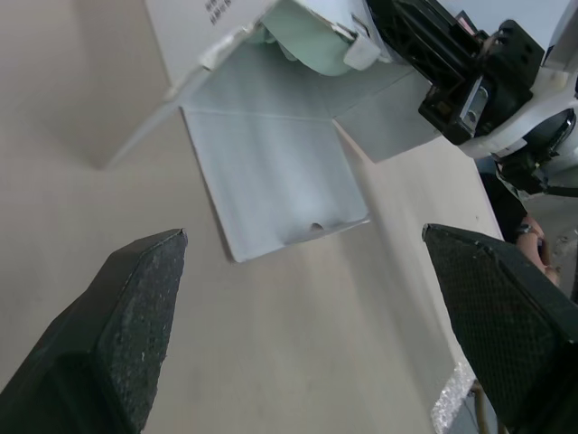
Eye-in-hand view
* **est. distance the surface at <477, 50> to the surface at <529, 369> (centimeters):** 18.0
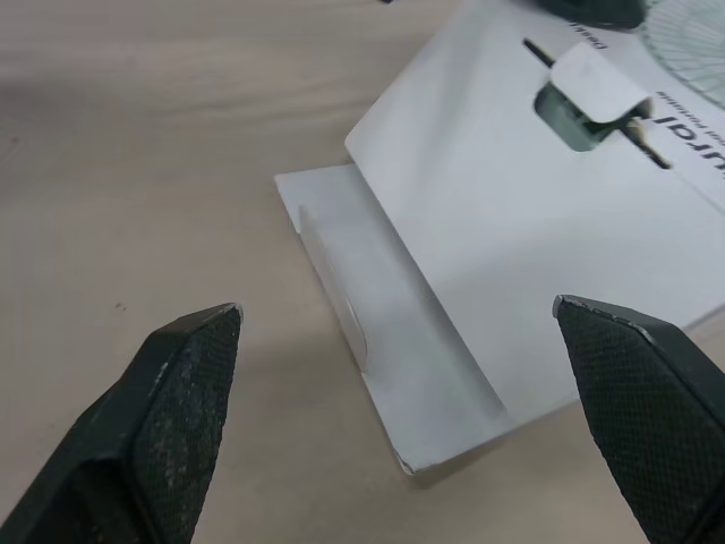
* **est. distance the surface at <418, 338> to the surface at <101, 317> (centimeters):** 12.0
